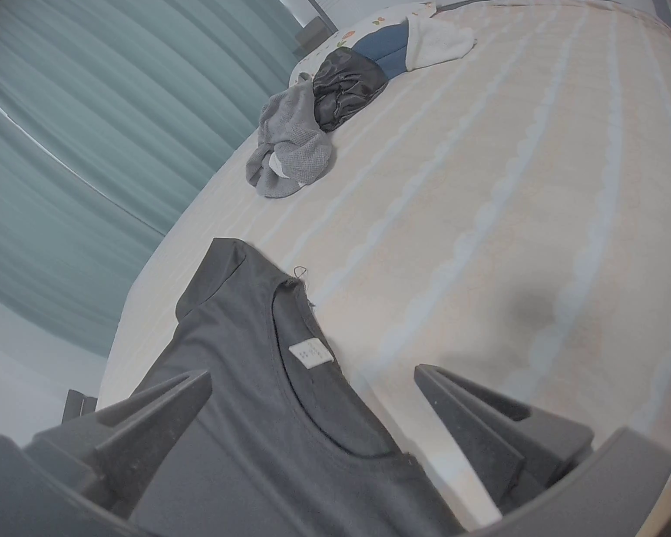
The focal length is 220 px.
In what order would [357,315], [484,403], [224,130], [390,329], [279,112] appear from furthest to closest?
[224,130] → [279,112] → [357,315] → [390,329] → [484,403]

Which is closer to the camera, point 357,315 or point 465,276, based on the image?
point 465,276

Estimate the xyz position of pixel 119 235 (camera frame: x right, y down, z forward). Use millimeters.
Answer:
(-1520, -222, 1153)

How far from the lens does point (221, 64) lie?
0.945 meters

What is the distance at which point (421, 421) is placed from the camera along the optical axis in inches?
4.54

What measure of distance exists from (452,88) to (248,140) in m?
1.007

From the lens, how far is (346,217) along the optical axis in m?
0.238

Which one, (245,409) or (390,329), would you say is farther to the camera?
(245,409)

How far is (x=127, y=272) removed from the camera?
130.9 centimetres

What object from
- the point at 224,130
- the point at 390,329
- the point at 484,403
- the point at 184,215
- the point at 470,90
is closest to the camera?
the point at 484,403

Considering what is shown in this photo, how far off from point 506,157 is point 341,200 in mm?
175

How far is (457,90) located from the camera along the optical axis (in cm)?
23.7

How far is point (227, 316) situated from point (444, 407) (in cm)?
25.6

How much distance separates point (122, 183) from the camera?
3.307ft

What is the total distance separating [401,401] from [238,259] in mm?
276

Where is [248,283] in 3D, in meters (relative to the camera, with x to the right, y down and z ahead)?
(-0.110, 0.019, 0.272)

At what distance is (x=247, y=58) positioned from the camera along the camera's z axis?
39.38 inches

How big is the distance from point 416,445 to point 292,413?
0.298 feet

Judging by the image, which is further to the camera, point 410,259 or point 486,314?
point 410,259

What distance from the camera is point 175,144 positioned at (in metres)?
1.065

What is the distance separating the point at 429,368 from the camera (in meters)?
0.094

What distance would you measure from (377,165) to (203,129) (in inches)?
55.83

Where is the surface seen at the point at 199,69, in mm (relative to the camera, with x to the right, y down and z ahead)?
(-774, -1191, 895)
